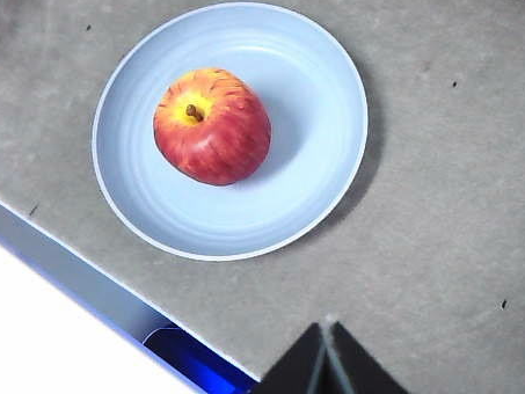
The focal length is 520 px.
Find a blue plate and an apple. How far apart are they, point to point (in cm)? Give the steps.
Blue plate: at (304, 79), depth ≈ 39.2 cm
Apple: at (211, 123), depth ≈ 32.3 cm
Offset across the image ≈ 7.2 cm
Depth offset = 39.2 - 32.3 = 6.9 cm
Straight-line distance = sqrt(offset across the image^2 + depth offset^2) = sqrt(7.2^2 + 6.9^2) = 10.0 cm
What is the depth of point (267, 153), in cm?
35.9
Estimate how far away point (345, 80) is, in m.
0.374
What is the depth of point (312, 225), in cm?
34.8
